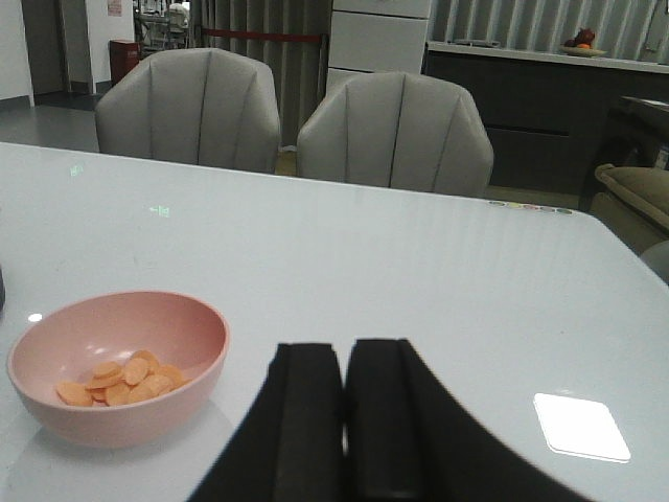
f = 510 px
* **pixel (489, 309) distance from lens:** 544mm
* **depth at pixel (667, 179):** 1385mm
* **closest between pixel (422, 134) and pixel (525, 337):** pixel (525, 337)
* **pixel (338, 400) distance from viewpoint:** 96mm
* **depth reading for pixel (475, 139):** 1192mm
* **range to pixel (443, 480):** 73mm
